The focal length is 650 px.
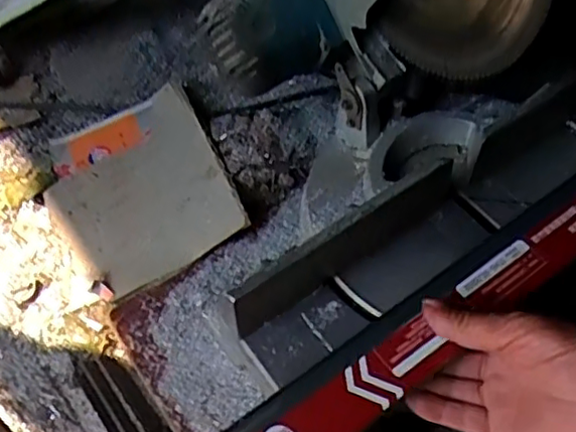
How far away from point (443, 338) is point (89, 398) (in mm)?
332

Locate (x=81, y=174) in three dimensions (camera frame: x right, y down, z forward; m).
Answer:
(-0.229, -0.046, 0.721)

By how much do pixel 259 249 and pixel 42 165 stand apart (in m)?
0.275

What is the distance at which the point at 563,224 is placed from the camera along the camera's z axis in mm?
499

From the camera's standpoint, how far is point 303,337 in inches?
20.52

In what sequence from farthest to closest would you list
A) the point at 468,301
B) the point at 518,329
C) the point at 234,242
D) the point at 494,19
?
the point at 234,242, the point at 494,19, the point at 468,301, the point at 518,329

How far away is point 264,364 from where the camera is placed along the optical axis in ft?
1.679

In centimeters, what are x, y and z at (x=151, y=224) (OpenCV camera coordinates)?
(-14.1, 0.8, 67.1)

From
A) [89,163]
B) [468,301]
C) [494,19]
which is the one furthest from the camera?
[89,163]

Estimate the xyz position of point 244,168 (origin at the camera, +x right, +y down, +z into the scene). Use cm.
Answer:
(-4.6, -5.0, 68.8)

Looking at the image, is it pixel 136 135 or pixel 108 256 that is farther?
pixel 136 135

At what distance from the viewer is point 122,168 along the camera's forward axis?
0.719 metres

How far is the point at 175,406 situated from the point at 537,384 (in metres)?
0.313

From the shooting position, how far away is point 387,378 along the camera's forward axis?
42.6cm

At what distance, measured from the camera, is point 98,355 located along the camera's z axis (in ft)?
2.009

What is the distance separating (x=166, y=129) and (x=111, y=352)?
0.256 m

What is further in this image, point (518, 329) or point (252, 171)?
point (252, 171)

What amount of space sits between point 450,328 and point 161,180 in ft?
1.233

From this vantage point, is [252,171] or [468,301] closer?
[468,301]

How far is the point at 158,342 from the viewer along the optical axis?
23.74 inches

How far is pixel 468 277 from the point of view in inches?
18.52

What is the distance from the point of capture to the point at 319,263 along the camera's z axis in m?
0.541

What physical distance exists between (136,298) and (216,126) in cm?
21.6
